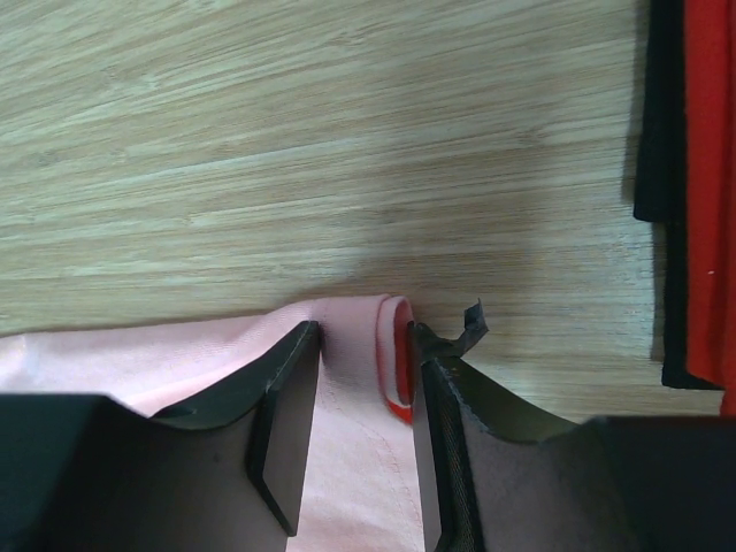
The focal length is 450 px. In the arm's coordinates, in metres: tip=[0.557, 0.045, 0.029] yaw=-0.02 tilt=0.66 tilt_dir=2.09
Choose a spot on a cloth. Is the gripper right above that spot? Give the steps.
Cloth: at (361, 505)
Going straight down, the gripper lands at: (361, 329)
Gap right in the image ~ -0.006 m
Gap up in the image ~ -0.089 m
Image right, in the arm's axes = (cos(yaw), sin(yaw)) = (cos(-0.02), sin(-0.02)) = (1.000, -0.020)
Image up, in the arm's axes = (-sin(yaw), cos(yaw)) = (0.020, 1.000)
Move = gap right * image right + gap up * image up = -0.006 * (1.000, -0.020) + (-0.089) * (0.020, 1.000) = (-0.008, -0.089) m
New position = tip + move = (0.557, 0.045) + (-0.008, -0.089) = (0.549, -0.044) m
Length of the move = sqrt((-0.008)**2 + (-0.089)**2) = 0.089 m
Lined up (within 0.02 m)? 0.089 >= 0.02, so no
